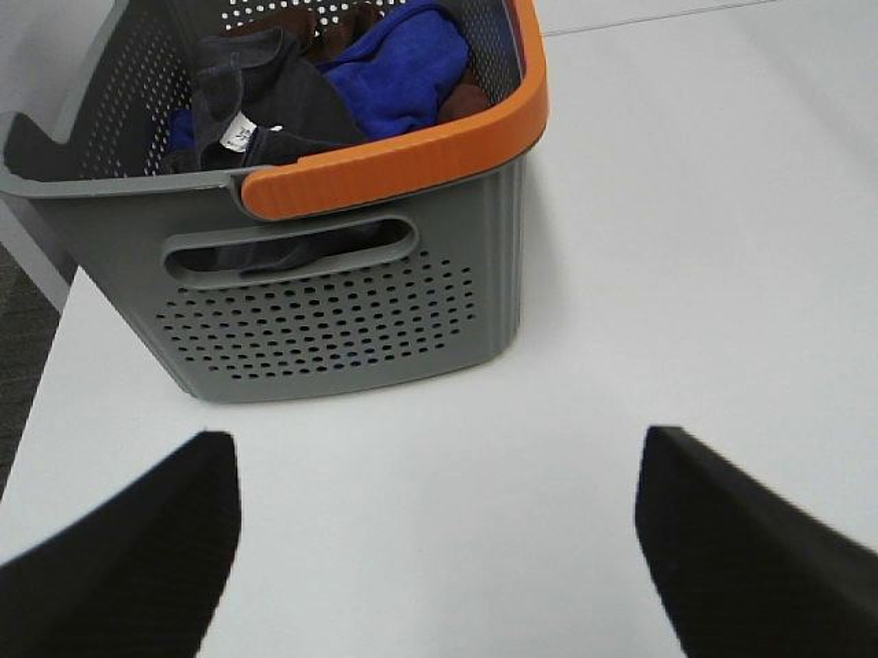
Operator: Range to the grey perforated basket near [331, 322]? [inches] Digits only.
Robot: 14.7
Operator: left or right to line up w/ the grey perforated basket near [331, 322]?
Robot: left
